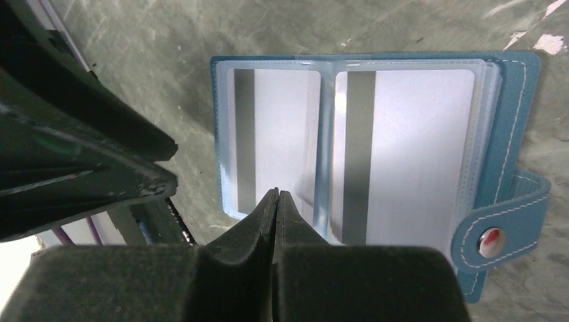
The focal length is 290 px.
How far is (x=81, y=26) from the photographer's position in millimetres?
300

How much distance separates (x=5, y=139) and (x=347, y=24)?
150 millimetres

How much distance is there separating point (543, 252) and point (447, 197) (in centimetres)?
4.0

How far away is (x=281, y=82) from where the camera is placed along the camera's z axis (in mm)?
151

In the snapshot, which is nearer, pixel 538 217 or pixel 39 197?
pixel 538 217

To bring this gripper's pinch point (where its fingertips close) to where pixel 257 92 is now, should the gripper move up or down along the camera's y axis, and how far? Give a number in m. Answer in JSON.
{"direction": "up", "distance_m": 0.056}

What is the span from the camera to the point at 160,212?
0.924ft

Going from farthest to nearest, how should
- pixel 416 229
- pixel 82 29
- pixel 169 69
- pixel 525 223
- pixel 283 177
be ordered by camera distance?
1. pixel 82 29
2. pixel 169 69
3. pixel 283 177
4. pixel 416 229
5. pixel 525 223

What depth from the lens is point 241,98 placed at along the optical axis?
167 millimetres

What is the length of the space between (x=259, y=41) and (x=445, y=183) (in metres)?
0.12

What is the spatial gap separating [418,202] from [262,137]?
0.288 feet

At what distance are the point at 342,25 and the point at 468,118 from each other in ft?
0.23

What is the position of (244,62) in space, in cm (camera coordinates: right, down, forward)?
(-2.5, -5.4, 16.1)

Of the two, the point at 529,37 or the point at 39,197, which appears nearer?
the point at 529,37

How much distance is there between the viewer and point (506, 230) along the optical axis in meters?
0.09

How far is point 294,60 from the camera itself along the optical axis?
150 mm

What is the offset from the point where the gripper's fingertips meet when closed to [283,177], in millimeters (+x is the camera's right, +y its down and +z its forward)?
(2, -9, 15)

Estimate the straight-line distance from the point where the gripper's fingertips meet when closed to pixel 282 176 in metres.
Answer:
0.02

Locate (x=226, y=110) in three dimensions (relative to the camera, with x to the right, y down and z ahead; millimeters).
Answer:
(-38, -30, 176)

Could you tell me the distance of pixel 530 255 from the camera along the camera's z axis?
11.3cm

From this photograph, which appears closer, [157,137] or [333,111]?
[333,111]

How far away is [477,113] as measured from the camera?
0.10 m

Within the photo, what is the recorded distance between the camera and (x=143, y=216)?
0.990 feet

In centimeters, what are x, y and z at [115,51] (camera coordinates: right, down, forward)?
(-16.3, -10.1, 26.9)

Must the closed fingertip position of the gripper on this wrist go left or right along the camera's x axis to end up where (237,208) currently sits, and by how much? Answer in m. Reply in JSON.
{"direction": "left", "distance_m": 0.029}

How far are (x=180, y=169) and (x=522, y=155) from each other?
0.23 m

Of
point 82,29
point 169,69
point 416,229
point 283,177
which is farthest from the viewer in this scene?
point 82,29
